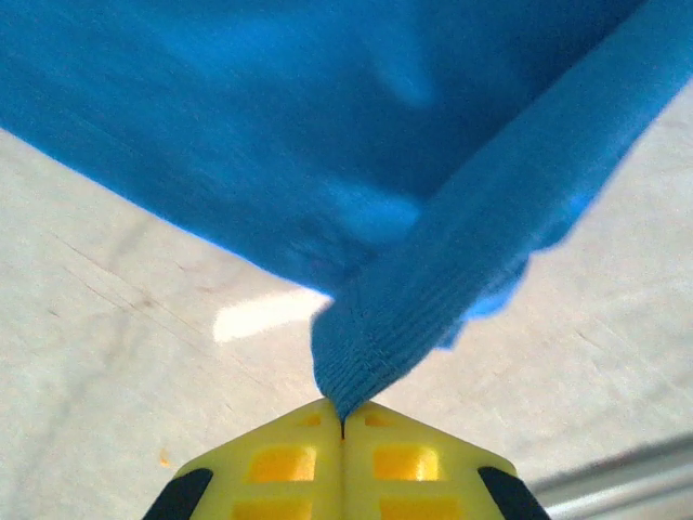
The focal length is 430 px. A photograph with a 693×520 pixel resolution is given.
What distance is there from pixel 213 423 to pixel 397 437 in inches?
5.03

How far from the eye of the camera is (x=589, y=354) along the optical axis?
0.621ft

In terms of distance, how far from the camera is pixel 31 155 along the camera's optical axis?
0.13 metres

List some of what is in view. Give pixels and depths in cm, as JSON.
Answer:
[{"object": "table", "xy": [119, 325], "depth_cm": 15.7}]

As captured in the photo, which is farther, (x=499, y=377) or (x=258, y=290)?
(x=499, y=377)

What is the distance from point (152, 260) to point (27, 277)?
0.04 metres

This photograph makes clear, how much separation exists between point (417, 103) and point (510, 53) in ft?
0.11

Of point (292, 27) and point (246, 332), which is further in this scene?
point (246, 332)

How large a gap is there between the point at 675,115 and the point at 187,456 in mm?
235

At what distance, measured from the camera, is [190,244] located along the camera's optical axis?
150 millimetres

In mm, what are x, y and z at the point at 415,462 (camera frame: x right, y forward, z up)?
(13, 71, -34)

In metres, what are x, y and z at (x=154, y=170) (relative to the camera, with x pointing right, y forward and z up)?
(-0.061, 0.139, 0.030)

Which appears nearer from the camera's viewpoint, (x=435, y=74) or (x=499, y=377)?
(x=435, y=74)

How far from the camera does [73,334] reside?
15.6 centimetres

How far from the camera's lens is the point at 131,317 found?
0.513 ft

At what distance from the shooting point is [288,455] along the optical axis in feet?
0.23

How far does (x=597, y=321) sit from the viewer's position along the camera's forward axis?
0.602ft

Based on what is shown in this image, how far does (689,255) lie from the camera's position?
178 mm
